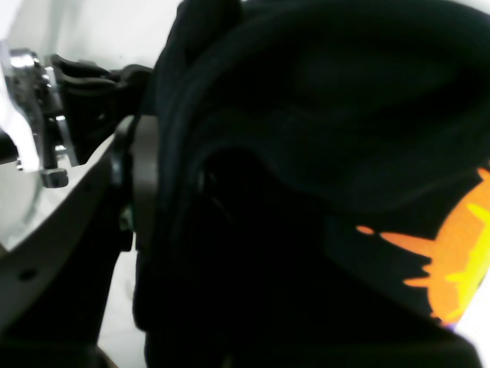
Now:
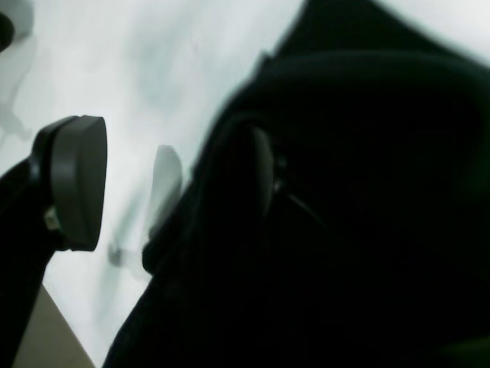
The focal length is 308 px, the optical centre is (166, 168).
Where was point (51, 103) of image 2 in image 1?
hidden
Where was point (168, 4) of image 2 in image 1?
[99, 33]
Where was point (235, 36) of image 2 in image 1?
[144, 42]
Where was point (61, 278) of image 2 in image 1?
hidden
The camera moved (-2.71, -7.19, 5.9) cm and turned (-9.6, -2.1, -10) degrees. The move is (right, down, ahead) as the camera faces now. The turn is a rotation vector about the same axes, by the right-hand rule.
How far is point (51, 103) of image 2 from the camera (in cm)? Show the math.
Match in image 1: hidden, so can't triangulate
Depth by eye ≈ 26.5 cm
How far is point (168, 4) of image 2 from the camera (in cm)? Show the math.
Match in image 1: (99, 33)
Lens distortion: small
Corrected for the turn = (99, 33) rotated by (9.6, 2.1, 10) degrees = (136, -43)
Parallax in y = -43 − 4 = -47 px
Pixels from centre = -43 − 168 = -211 px
Depth = (focal length × move down − pixels from centre × move ahead) ÷ parallax = (308 × (-7.19) − (-211) × 5.9) ÷ (-47) = (-2214.52 − (-1244.9)) ÷ (-47) = -969.62 ÷ (-47) = 20.6 cm
